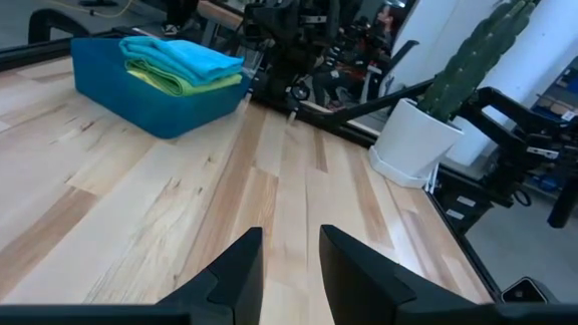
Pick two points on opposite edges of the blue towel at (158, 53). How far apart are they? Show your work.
True span ~ 16.2 cm
Edges: (120, 41), (229, 75)
Span in pixels = sqrt((229 - 120)**2 + (75 - 41)**2) = 114 px
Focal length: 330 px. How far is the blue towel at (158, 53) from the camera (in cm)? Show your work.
Depth = focal length * true span / span in pixels = 330 * 16.2 / 114 = 46.9 cm
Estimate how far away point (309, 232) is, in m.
0.400
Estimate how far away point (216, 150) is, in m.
0.479
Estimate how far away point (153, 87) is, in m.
0.417
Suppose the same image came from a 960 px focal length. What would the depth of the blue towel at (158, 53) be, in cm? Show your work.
Depth = focal length * true span / span in pixels = 960 * 16.2 / 114 = 136.4 cm
